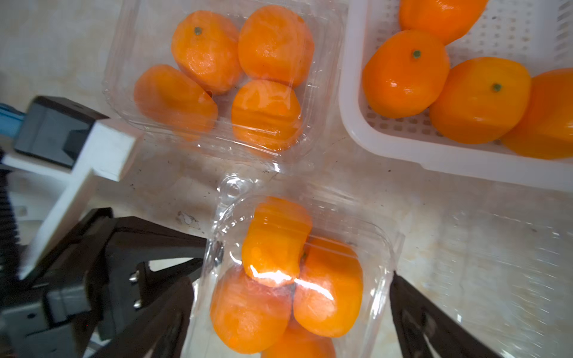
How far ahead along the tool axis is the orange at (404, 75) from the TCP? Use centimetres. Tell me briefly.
Around 13.9 cm to go.
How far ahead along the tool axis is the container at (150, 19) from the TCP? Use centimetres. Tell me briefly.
Around 26.0 cm to go.
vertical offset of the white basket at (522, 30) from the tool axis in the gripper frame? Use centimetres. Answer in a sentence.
Shift 12.5 cm up.
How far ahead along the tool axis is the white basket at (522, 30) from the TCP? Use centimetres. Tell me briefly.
Around 21.3 cm to go.
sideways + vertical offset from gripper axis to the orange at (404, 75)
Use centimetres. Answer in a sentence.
Shift 10.4 cm to the right and 8.3 cm up.
